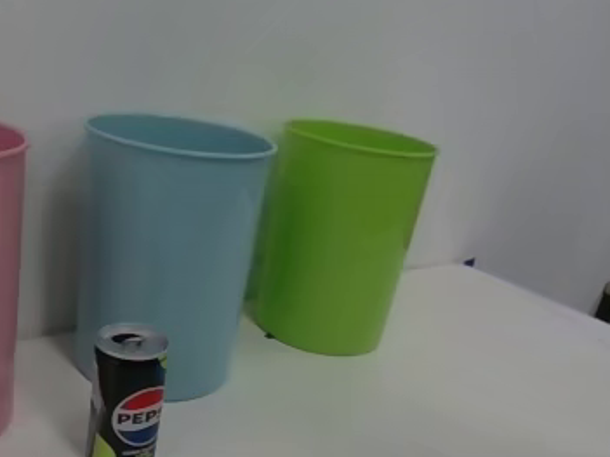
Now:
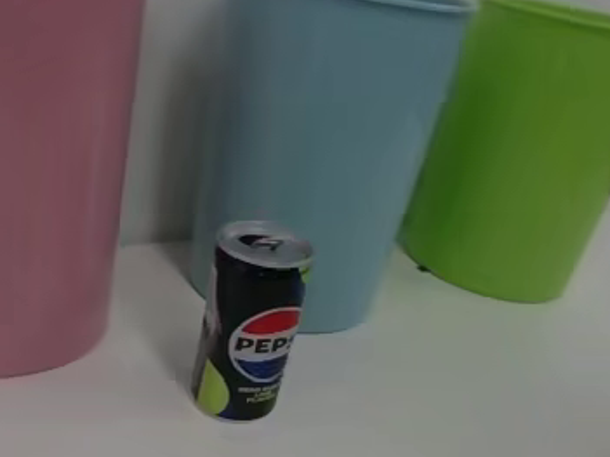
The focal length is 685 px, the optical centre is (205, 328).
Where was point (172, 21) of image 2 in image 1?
[45, 161]
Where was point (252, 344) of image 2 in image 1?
[130, 418]
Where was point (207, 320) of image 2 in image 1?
[94, 402]
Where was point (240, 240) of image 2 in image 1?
[113, 340]
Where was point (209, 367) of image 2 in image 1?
[98, 439]
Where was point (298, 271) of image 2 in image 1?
[158, 361]
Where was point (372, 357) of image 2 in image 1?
[229, 414]
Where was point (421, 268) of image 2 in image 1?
[267, 335]
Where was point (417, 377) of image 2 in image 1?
[264, 427]
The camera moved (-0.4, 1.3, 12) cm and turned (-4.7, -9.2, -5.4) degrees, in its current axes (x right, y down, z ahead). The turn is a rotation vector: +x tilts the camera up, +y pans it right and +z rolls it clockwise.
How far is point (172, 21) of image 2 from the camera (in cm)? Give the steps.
In image 1: (45, 161)
Lens distortion: small
Corrected for the turn = (45, 161) rotated by (4.7, 9.2, 5.4) degrees = (174, 95)
Shift in y = 95 − 21 = 74 px
Pixels from centre = 95 − 328 = -233 px
Depth = (focal length × move down − pixels from centre × move ahead) / shift = (685 × 1.3 − (-233) × 12) / 74 = (890.5 − (-2796)) / 74 = 3686.5 / 74 = 49.8 cm
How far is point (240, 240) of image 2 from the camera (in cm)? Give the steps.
In image 1: (113, 340)
Lens distortion: small
Corrected for the turn = (113, 340) rotated by (4.7, 9.2, 5.4) degrees = (225, 280)
Shift in y = 280 − 240 = 40 px
Pixels from centre = 280 − 328 = -48 px
Depth = (focal length × move down − pixels from centre × move ahead) / shift = (685 × 1.3 − (-48) × 12) / 40 = (890.5 − (-576)) / 40 = 1466.5 / 40 = 36.7 cm
